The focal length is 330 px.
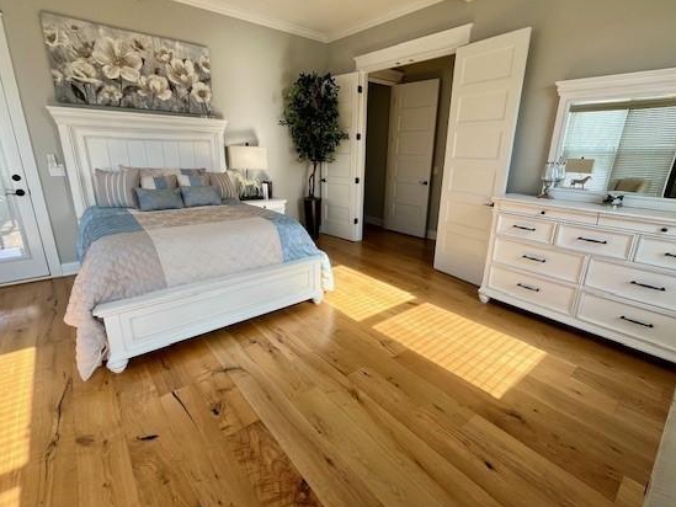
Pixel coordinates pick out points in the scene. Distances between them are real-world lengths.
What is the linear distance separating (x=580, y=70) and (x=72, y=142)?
4.44 meters

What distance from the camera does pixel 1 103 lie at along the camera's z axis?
113 inches

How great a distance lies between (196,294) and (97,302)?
20.0 inches

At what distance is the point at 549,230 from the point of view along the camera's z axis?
2.44 meters

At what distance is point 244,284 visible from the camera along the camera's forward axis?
7.80ft

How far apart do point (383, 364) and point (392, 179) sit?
3.98 meters

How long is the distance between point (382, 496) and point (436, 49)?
12.3 ft

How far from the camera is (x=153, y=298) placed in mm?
2009

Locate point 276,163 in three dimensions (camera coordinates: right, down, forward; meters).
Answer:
(-0.86, -1.28, 4.66)

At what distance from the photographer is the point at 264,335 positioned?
2403 millimetres

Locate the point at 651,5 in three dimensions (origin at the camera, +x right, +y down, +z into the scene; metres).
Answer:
(2.10, -1.65, 2.09)

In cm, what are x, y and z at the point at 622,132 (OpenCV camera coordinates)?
(209, -89, 233)

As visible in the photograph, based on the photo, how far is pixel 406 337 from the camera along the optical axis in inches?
93.7

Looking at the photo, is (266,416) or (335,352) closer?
(266,416)

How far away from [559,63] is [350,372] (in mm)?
2861

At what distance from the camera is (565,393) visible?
73.0 inches

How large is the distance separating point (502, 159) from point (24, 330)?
3.97m

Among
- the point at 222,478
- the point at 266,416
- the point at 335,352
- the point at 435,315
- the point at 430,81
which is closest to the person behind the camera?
the point at 222,478

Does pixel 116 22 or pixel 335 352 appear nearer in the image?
pixel 335 352

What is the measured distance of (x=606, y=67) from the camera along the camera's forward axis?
2318 millimetres

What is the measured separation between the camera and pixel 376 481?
136cm

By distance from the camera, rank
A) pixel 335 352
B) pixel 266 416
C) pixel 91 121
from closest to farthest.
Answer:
pixel 266 416 → pixel 335 352 → pixel 91 121

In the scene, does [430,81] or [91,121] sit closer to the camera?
[91,121]
